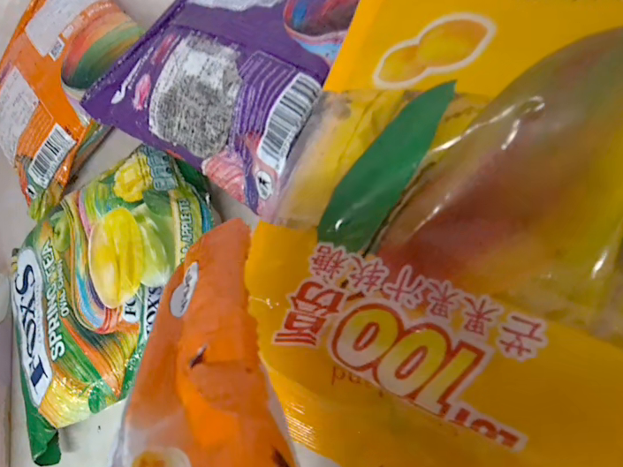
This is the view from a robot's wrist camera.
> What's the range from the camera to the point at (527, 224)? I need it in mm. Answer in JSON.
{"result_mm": 194}
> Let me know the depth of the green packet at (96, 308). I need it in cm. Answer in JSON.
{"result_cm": 28.0}
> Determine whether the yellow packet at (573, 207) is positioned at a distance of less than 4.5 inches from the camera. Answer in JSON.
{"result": false}
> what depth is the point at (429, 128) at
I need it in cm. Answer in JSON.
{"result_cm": 20.6}
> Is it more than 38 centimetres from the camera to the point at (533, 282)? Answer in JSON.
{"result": false}
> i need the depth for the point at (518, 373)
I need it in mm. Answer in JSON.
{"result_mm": 182}
